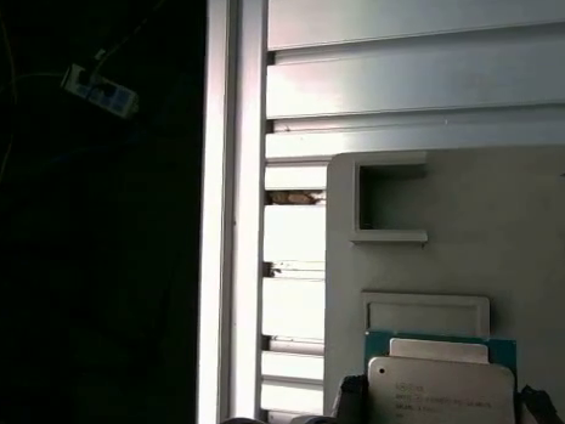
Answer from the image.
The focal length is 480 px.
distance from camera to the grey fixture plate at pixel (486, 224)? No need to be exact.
22 centimetres
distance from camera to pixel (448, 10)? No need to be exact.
24 centimetres
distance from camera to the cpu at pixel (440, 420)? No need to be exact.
14 centimetres
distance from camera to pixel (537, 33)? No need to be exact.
23 centimetres
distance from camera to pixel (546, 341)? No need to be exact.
21 centimetres
